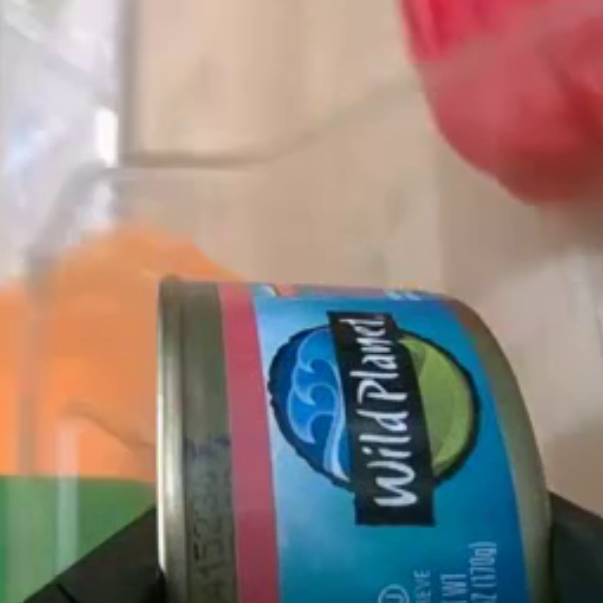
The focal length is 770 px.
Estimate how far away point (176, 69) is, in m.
0.328
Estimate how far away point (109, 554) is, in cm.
8.1
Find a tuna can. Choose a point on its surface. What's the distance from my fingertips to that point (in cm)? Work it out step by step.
Where the fingertips would meet: at (346, 508), depth ~ 11.0 cm
Tuna can: at (341, 530), depth ~ 7.9 cm
Ahead = object depth - fingertip depth = 7.9 - 11.0 = -3.1 cm
Right of the fingertips ~ -0.3 cm
Down from the fingertips ~ -0.3 cm
Total distance = sqrt(ahead**2 + right**2 + down**2) = sqrt((-3.1)**2 + (-0.3)**2 + (-0.3)**2) = 3.1 cm
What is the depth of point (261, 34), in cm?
29.5
